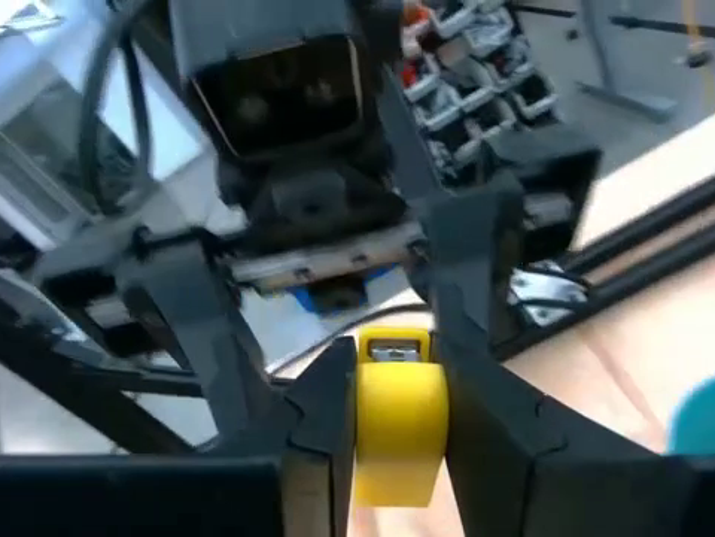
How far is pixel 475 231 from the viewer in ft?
0.49

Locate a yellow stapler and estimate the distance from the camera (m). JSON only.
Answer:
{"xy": [396, 425], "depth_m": 0.091}

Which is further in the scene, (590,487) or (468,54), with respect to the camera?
(468,54)

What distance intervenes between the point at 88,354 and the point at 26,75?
4.51 m

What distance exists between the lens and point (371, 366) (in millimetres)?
97

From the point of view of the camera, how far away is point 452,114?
195.6cm

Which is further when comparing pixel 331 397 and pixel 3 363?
pixel 3 363

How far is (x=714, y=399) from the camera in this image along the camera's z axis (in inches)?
9.83

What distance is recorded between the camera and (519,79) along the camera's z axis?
77.15 inches

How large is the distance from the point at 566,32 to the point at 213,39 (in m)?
3.75

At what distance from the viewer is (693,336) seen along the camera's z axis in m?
0.40

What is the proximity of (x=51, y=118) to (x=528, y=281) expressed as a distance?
4.85 metres

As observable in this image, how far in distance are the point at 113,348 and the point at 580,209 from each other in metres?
0.18

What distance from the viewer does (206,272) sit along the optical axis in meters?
0.15

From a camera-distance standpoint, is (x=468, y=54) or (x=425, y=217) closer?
(x=425, y=217)

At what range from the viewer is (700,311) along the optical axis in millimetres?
409

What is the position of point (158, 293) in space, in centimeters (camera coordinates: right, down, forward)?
(-6.2, 0.8, 14.8)

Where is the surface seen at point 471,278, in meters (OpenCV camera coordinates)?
(0.035, 0.003, 0.150)
